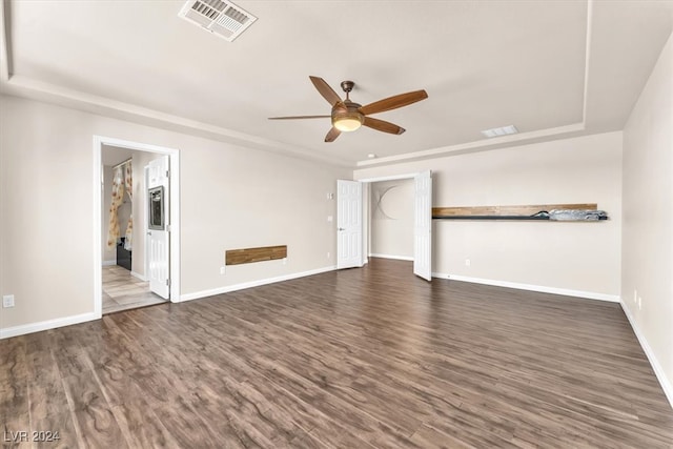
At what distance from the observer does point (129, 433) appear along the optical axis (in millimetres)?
1730

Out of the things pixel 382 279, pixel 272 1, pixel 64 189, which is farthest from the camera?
pixel 382 279

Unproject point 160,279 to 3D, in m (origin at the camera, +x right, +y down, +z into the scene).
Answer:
(-2.77, 0.86, 4.71)

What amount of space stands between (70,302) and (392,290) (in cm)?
438

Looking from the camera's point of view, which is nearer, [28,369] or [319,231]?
[28,369]

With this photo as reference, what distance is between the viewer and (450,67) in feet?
8.90

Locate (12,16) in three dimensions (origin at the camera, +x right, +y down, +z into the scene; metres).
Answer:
(-2.21, -1.42, 2.04)

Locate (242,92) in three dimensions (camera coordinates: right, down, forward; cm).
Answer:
(-102, -143, 324)

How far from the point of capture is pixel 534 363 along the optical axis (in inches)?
101

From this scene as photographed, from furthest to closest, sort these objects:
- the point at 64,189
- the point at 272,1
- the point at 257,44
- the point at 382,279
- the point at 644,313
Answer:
the point at 382,279
the point at 64,189
the point at 644,313
the point at 257,44
the point at 272,1

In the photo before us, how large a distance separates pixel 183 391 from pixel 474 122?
4.53 meters

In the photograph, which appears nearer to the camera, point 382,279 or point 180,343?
point 180,343

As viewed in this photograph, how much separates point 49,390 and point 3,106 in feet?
9.61

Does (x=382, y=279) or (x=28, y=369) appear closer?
(x=28, y=369)

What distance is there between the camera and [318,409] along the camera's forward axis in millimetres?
1956

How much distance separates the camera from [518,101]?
136 inches

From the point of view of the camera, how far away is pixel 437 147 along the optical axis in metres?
5.59

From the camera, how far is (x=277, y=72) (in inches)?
110

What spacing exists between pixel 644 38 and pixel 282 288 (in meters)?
5.05

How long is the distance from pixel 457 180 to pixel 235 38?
490 centimetres

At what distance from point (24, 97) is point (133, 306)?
2.74 metres

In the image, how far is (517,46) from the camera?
2367mm

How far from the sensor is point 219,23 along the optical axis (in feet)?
6.95
